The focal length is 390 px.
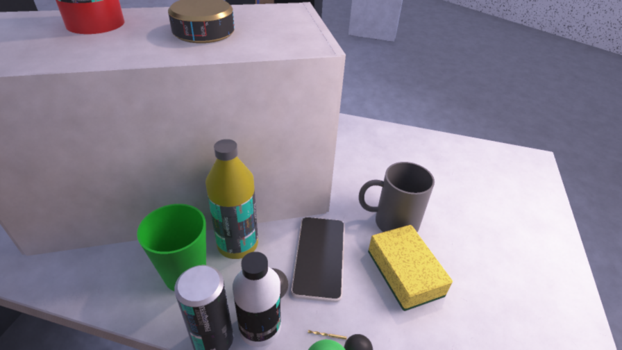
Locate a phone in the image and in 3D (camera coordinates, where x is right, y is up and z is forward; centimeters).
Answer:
(319, 260), at (1.4, -13.5, 61.3)

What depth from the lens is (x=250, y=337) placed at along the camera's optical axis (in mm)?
500

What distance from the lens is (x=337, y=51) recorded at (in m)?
0.516

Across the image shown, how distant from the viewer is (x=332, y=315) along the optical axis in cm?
55.3

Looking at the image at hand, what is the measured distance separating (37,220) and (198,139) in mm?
269

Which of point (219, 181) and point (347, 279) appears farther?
point (347, 279)

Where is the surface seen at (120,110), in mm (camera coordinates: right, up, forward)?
(-237, 80, 486)

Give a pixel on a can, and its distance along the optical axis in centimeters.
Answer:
(201,20), 49.5 centimeters

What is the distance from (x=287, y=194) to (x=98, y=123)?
29.4cm

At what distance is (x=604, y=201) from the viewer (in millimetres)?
1652

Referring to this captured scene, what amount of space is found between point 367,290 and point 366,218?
0.147 meters

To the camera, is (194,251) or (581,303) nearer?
(194,251)

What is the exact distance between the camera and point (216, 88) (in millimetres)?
496

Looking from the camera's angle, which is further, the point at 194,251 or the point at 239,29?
the point at 239,29

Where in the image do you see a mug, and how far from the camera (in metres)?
(398, 201), 0.613 metres

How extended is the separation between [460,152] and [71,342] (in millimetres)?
1165

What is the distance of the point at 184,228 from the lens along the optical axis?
22.74 inches

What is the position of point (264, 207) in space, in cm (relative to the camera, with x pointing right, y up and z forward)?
(-7.9, -5.5, 65.6)

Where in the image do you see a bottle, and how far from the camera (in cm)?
[257,301], 44.7 cm

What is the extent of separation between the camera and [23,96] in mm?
448

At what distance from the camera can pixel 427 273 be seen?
0.564 m
